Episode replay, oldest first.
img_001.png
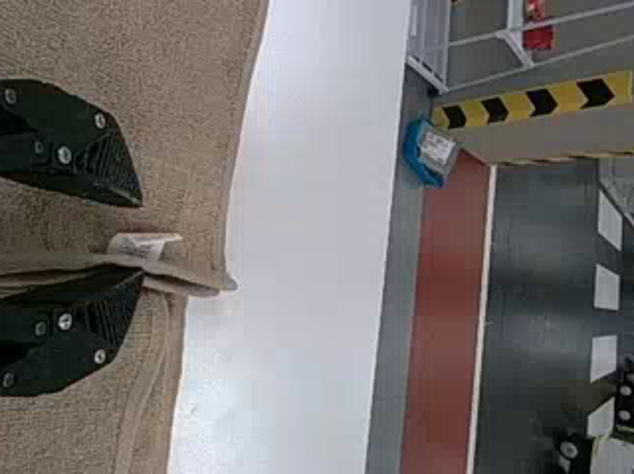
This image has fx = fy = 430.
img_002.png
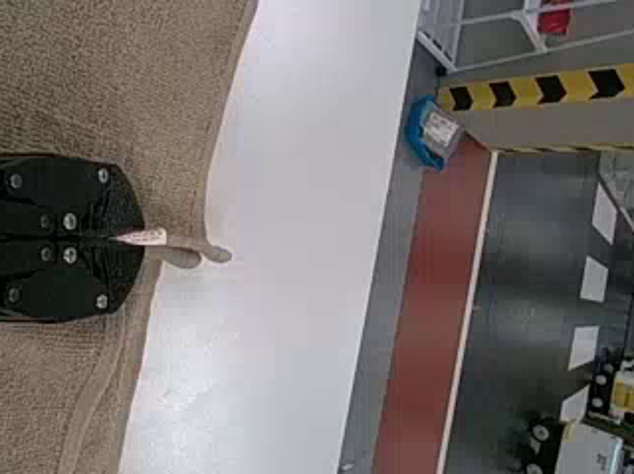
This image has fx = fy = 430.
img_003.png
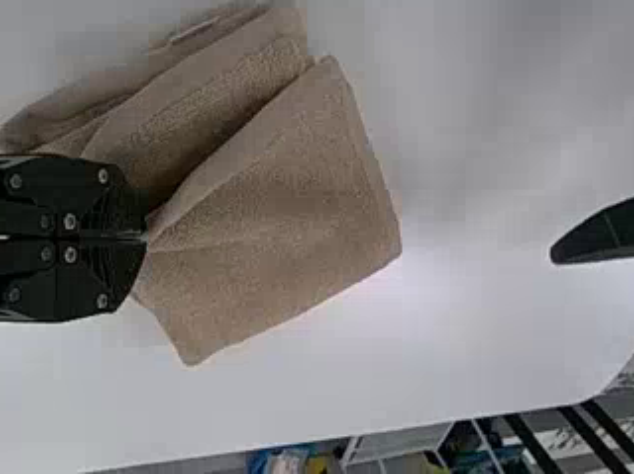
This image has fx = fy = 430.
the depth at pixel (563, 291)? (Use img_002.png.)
5.012 meters

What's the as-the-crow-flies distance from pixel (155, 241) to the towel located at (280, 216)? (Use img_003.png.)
0.084 meters

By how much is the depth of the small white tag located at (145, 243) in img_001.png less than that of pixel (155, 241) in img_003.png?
0.054 meters

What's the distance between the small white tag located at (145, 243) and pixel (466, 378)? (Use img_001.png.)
2.762 meters

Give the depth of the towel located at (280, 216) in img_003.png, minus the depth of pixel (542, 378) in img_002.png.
-4.410 meters

